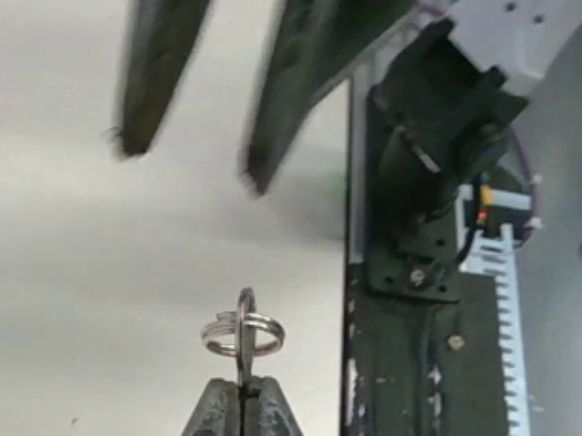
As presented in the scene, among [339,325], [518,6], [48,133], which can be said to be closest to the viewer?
[518,6]

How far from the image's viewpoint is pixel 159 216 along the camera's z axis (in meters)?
0.587

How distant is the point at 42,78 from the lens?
63.4 cm

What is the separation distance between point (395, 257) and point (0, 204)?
283 mm

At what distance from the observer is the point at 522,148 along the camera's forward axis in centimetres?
69.5

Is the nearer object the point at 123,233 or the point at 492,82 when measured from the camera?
the point at 492,82

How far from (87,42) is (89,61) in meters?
0.021

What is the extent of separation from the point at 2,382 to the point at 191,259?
0.153 m

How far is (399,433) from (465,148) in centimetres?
19.1

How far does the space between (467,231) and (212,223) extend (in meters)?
0.197

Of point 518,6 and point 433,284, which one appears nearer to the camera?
point 518,6

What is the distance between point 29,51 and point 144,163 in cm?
13.7

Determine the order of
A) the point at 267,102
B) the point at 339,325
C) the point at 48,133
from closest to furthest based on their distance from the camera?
the point at 267,102 < the point at 339,325 < the point at 48,133

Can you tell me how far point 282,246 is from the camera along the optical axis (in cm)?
59.6

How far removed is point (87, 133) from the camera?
24.21 inches

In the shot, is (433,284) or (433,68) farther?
(433,284)

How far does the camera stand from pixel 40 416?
0.487 meters

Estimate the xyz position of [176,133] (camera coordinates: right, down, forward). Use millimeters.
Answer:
(-89, -64, 631)

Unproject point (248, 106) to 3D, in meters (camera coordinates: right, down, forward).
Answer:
(-0.035, -0.087, 0.661)

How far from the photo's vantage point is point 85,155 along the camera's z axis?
0.603m

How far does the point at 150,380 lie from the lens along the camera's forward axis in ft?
1.692

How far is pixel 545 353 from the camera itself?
58.9 centimetres

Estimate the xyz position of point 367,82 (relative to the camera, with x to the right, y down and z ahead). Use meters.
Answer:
(0.063, -0.112, 0.699)
